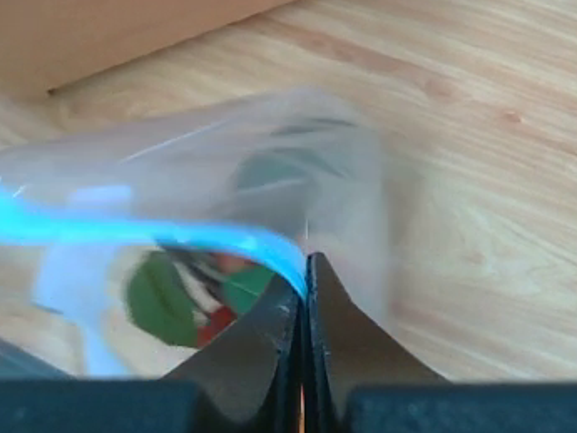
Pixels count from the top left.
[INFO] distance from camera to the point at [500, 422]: 33 mm
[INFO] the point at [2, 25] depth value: 339 mm
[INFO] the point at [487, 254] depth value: 380 mm
